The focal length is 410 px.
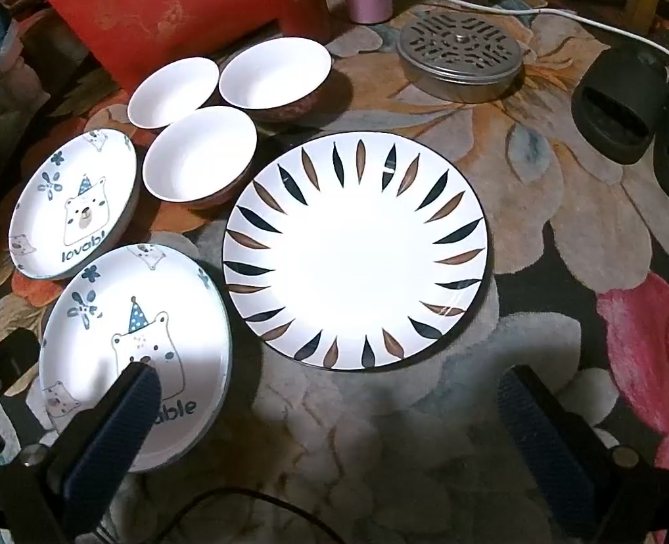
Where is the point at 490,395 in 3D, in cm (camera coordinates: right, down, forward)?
(11.3, 8.9, 26.7)

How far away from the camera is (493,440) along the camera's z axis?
0.254m

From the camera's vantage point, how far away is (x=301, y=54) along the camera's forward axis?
0.384 meters

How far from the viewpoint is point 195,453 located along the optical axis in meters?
0.276

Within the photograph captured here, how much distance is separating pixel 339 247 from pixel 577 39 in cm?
45.3

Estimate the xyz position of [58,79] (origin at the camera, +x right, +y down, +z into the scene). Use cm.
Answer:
(-49.4, -34.3, 53.9)

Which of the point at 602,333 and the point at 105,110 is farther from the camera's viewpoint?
the point at 105,110

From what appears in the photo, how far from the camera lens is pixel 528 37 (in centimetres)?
42.0

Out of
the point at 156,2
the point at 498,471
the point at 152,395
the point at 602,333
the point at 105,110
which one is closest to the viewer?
the point at 152,395

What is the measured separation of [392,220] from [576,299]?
16.8cm

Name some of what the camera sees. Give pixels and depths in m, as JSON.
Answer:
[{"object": "round metal lid", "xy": [458, 55], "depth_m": 0.362}, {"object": "leaf-rimmed plate", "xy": [356, 249], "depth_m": 0.326}]

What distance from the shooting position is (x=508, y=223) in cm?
32.0

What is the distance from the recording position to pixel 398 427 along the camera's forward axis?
268 millimetres

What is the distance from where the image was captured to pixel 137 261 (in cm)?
32.3

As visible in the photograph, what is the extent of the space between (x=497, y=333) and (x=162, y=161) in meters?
0.331

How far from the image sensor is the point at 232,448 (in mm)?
275

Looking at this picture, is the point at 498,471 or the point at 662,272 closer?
the point at 498,471

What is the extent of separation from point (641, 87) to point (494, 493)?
1.351 ft
